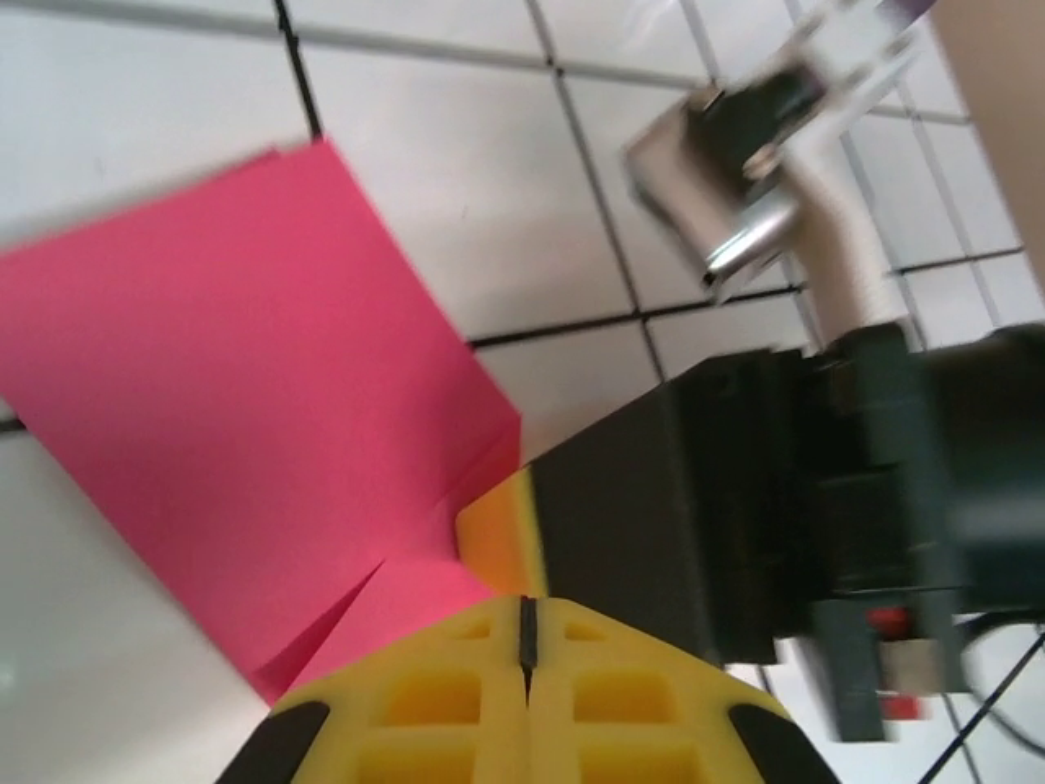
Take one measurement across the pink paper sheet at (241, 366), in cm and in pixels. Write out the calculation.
Physical size ≈ 10.3 cm
Edges: (121, 216), (393, 555)
Size in pixels = √((393 − 121)² + (555 − 216)²) = 435 px
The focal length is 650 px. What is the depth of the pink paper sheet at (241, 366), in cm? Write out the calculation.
Depth = focal length × physical size / size in pixels = 650 × 10.3 / 435 = 15.4 cm
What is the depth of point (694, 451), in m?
0.130
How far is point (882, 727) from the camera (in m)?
0.103
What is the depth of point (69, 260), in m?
0.141
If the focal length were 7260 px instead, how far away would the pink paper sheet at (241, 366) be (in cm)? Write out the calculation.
Depth = focal length × physical size / size in pixels = 7260 × 10.3 / 435 = 171.9 cm
